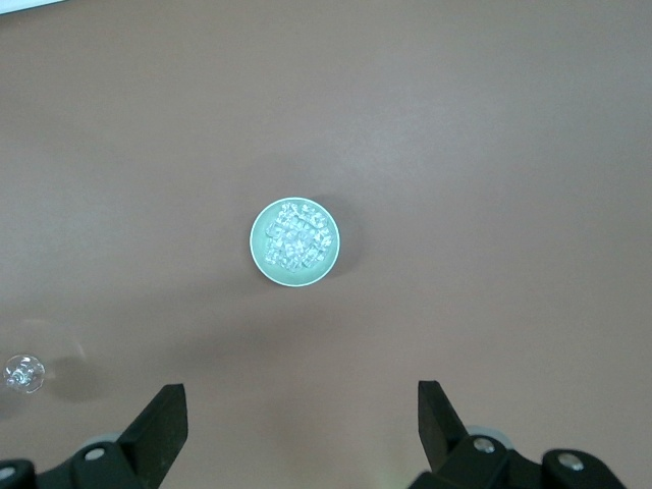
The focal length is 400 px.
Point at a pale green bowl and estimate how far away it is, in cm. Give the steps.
Position in the image: (277, 274)
Opposite edges: (250, 241), (339, 241)
Size in pixels = 339 - 250 = 89 px
Real size ≈ 13.6 cm
Depth = focal length × real size / size in pixels = 400 × 13.6 / 89 = 61.1 cm
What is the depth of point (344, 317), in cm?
65.6
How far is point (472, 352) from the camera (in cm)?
65.8
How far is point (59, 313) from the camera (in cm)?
66.5
